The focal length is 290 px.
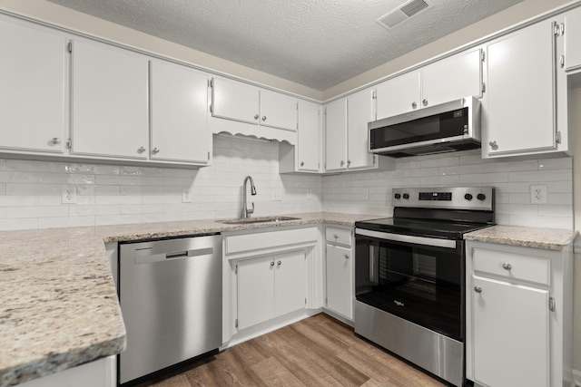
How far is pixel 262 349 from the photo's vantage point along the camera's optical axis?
2176 mm

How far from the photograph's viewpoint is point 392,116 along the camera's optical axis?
2.34 metres

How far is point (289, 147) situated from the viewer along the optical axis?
300 centimetres

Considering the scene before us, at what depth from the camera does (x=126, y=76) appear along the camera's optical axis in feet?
6.47

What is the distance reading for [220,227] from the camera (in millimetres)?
2090

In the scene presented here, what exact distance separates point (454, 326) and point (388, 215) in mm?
1205

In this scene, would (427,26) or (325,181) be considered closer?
(427,26)

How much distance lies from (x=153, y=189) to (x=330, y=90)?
7.55ft

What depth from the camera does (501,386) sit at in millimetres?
1569

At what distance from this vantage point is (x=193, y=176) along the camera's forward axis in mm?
2586

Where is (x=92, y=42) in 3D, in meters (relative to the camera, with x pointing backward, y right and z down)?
(-1.86, -1.28, -0.98)

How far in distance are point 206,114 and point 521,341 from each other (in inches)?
98.3

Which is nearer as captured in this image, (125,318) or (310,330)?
(125,318)

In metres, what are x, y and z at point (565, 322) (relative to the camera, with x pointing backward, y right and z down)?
(-1.47, 1.40, 0.66)

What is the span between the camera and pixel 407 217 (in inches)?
101

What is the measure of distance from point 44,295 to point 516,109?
2.34 metres

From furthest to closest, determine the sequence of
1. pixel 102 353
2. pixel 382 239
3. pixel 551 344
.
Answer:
pixel 382 239 → pixel 551 344 → pixel 102 353

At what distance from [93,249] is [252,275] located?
4.32 feet

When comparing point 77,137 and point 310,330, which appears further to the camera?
point 310,330

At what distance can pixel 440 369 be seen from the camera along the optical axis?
1781mm

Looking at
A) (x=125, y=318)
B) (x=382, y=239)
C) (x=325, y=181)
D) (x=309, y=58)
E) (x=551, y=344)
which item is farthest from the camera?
(x=325, y=181)

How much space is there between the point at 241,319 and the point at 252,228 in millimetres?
713

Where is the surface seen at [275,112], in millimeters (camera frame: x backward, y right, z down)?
(-2760, -144, -777)
